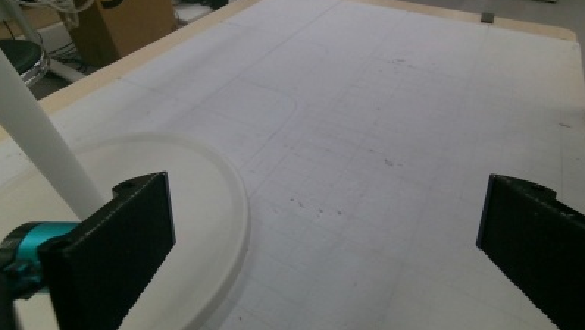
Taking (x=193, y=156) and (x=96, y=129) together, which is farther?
(x=96, y=129)

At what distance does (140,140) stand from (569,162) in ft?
1.32

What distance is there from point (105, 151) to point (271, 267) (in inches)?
7.35

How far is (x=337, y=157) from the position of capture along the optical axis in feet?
0.98

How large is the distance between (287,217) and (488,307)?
14.6 centimetres

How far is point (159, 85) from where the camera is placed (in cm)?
38.5

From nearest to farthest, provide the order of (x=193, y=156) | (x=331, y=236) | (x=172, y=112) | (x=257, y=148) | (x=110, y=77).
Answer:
(x=331, y=236) → (x=193, y=156) → (x=257, y=148) → (x=172, y=112) → (x=110, y=77)

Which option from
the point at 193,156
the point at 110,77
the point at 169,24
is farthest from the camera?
the point at 169,24

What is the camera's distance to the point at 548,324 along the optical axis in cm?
19.2

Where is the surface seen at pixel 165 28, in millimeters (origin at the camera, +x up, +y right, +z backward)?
(733, -681, -1713)

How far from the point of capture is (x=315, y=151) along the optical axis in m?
0.30

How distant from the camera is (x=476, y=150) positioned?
1.005 feet

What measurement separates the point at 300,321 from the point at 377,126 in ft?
0.69

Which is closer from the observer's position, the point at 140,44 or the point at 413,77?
the point at 413,77

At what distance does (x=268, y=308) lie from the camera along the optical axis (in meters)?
0.20

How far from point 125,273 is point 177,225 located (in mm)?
162

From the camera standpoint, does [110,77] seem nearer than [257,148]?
No

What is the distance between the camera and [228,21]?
1.751 ft

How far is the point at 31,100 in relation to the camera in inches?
6.36

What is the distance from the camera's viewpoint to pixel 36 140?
169 mm

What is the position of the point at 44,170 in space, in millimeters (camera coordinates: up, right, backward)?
(-3, -142, -182)

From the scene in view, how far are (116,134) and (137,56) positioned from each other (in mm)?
182

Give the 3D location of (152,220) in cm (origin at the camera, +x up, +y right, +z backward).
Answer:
(-1.5, -3.8, -8.7)
